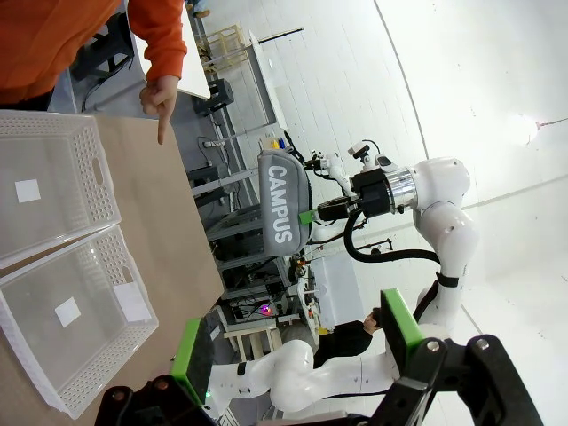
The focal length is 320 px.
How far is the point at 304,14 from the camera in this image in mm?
3861

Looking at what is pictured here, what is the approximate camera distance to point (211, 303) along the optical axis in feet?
3.16

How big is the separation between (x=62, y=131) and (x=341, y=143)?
13.188ft

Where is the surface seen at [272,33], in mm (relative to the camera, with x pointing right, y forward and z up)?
(-157, 4013, 2593)

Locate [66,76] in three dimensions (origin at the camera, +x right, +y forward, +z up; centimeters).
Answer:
(-120.9, 137.3, 78.3)

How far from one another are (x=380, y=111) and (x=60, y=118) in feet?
13.61

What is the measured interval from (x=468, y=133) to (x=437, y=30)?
4.950 ft

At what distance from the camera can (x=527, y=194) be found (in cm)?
378.5

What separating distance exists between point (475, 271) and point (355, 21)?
4007 mm

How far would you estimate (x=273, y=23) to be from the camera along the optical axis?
13.020 feet

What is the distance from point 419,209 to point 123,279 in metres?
0.60

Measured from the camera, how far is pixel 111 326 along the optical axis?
0.53 meters

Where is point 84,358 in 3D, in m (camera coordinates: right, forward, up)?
(-0.341, 0.440, -0.241)

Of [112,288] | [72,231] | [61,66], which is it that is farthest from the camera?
[112,288]

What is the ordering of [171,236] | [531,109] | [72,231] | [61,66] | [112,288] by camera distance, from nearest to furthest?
[61,66]
[72,231]
[112,288]
[171,236]
[531,109]

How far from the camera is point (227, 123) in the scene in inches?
168.74

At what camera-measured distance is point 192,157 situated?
10.298 ft

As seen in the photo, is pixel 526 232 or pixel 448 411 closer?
pixel 448 411

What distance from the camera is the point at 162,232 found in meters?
0.81

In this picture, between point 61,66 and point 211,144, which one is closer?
point 61,66

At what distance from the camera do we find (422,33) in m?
3.62

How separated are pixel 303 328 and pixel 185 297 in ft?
7.03

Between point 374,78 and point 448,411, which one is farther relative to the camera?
point 374,78
